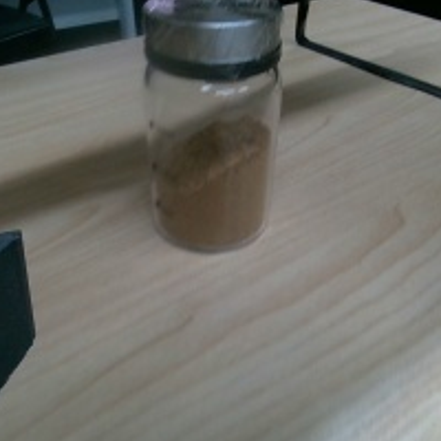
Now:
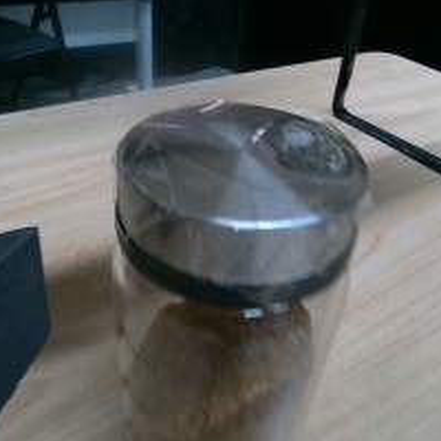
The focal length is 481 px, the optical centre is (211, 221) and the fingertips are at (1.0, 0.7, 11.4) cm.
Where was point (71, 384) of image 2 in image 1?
[115, 205]
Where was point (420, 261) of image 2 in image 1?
[359, 130]
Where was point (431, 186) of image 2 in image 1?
[373, 85]
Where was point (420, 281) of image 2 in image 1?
[358, 141]
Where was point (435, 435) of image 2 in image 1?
[360, 216]
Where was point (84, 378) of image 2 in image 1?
[124, 202]
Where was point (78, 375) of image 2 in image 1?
[119, 201]
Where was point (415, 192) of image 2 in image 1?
[360, 90]
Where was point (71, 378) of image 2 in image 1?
[115, 202]
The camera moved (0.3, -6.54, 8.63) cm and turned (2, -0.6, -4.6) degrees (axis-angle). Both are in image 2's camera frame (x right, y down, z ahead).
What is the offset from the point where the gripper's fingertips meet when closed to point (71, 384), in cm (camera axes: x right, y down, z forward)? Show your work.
In image 1: (115, 205)
Lens distortion: small
With the camera's turn undone = (115, 205) rotated by (-2, 0.6, 4.6) degrees = (121, 214)
Shift in y = 214 - 384 = -170 px
Pixels from centre = 214 - 221 = -7 px
Depth = (focal length * move down - pixels from centre * move ahead) / shift = (481 * (-6.54) - (-7) * 8.63) / (-170) = (-3145.74 - (-60.41)) / (-170) = -3085.33 / (-170) = 18.1 cm
Right of the camera = (x - centre x) * depth / focal length = (71 - 211) * 18.1 / 481 = -5.3 cm
Down from the camera = (y - centre y) * depth / focal length = (384 - 221) * 18.1 / 481 = 6.1 cm
Offset = (right, down, depth) - fingertips = (-5.3, 6.1, 18.1) - (1.0, 0.7, 11.4) = (-6.3, 5.4, 6.7) cm
Between the fingers? no
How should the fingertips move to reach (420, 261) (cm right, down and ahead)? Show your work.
In image 1: (359, 130)
Lens distortion: small
With the camera's turn undone = (359, 130) rotated by (-2, 0.6, 4.6) degrees = (370, 159)
Shift in y = 159 - 261 = -102 px
Pixels from centre = 159 - 221 = -62 px
Depth = (focal length * move down - pixels from centre * move ahead) / shift = (481 * (-6.54) - (-62) * 8.63) / (-102) = (-3145.74 - (-535.06)) / (-102) = -2610.68 / (-102) = 25.6 cm
Right of the camera = (x - centre x) * depth / focal length = (420 - 211) * 25.6 / 481 = 11.1 cm
Down from the camera = (y - centre y) * depth / focal length = (261 - 221) * 25.6 / 481 = 2.1 cm
Offset = (right, down, depth) - fingertips = (11.1, 2.1, 25.6) - (1.0, 0.7, 11.4) = (10.1, 1.4, 14.2) cm
Between the fingers? no
